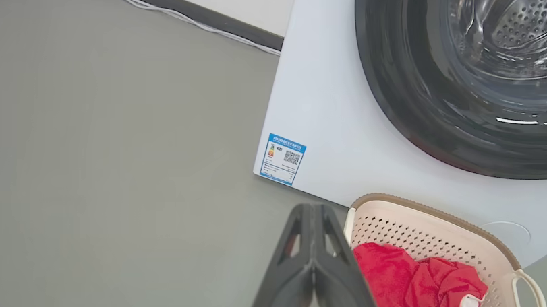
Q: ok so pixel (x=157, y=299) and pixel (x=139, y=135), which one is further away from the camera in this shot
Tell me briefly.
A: Seen from the camera, of pixel (x=157, y=299) and pixel (x=139, y=135) the further one is pixel (x=139, y=135).
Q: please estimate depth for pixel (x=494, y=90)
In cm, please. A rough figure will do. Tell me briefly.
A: The z-distance from the camera to pixel (x=494, y=90) is 46 centimetres.
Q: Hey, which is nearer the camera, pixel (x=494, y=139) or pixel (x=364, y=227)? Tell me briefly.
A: Of pixel (x=494, y=139) and pixel (x=364, y=227), the camera is closer to pixel (x=494, y=139).
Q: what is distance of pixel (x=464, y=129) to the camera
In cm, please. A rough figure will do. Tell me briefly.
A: Looking through the camera, pixel (x=464, y=129) is about 47 centimetres away.
